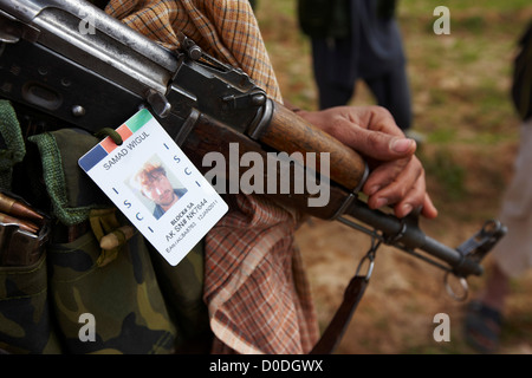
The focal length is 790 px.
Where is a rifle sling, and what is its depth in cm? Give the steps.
Position in the image: (342, 317)
Edges: (320, 353), (363, 277)
Apparent size = √((363 - 320)² + (353 - 277)²) = 87 px
Physical size ≈ 8.1 cm
Distance = focal length × physical size / apparent size = 790 × 8.1 / 87 = 73.6 cm
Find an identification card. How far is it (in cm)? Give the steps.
Position in the image: (155, 186)
Edges: (109, 137), (200, 239)
Apparent size = √((200 - 109)² + (239 - 137)²) = 137 px
Physical size ≈ 9.8 cm
Distance = focal length × physical size / apparent size = 790 × 9.8 / 137 = 56.5 cm
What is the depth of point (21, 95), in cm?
54.4
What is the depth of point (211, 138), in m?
0.59
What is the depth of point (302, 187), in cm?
63.4
